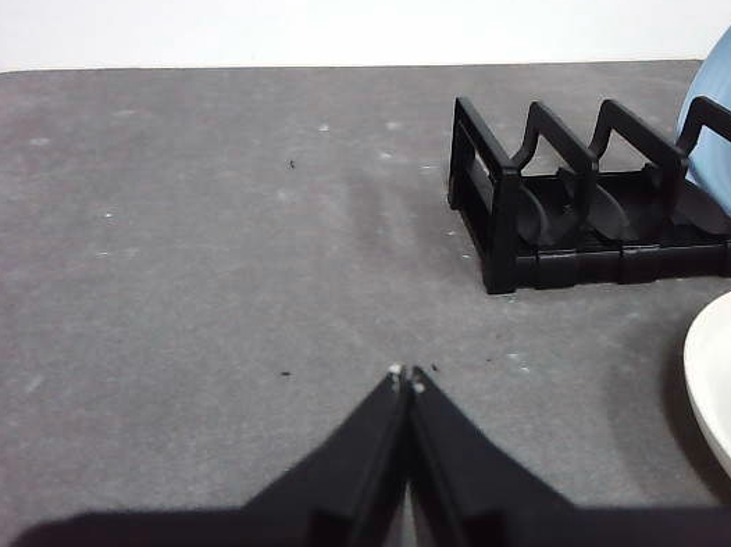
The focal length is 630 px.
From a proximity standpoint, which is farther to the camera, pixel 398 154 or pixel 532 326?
pixel 398 154

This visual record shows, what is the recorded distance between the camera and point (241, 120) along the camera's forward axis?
0.590 meters

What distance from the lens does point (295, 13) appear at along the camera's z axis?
71.5 centimetres

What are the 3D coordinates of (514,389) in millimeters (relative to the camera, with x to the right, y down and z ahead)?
(71, 55, 299)

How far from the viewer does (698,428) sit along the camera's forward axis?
0.908 feet

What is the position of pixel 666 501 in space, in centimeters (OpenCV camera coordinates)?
(11.9, 9.1, 24.6)

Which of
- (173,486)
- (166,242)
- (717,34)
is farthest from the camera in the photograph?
(717,34)

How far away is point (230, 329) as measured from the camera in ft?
1.104

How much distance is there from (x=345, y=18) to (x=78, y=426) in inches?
22.69

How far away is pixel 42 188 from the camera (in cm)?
47.1

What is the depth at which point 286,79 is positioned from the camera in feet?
2.276

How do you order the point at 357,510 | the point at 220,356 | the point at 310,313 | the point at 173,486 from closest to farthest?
the point at 357,510 → the point at 173,486 → the point at 220,356 → the point at 310,313

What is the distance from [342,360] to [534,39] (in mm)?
590

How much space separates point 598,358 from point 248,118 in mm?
405

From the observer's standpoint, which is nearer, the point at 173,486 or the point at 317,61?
the point at 173,486

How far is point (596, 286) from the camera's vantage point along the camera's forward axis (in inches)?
14.47

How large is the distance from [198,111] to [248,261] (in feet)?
0.900

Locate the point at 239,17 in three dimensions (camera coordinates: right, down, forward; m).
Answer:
(-0.139, -0.286, 0.711)

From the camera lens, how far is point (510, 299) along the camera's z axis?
359mm

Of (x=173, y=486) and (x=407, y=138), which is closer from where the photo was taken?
(x=173, y=486)

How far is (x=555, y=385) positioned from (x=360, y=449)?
0.743ft

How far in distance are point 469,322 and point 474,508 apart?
267 millimetres

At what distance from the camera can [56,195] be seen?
1.517 ft
